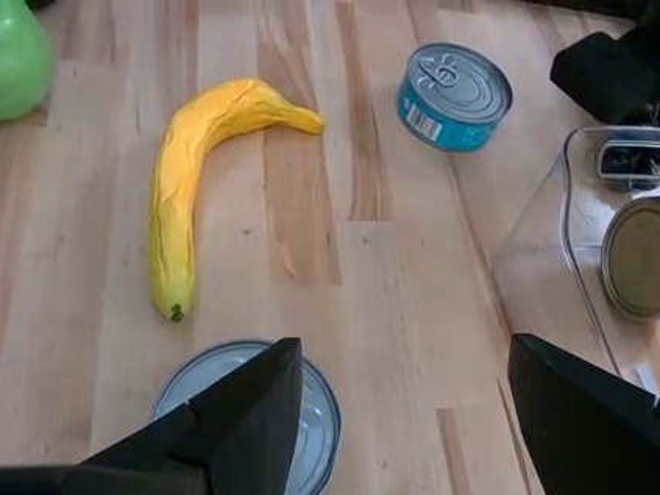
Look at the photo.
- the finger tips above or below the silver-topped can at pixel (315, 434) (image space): above
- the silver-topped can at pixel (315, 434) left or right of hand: left
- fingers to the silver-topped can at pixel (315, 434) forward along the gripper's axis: 99 millimeters
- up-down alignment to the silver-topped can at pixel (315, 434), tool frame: down 96 millimeters
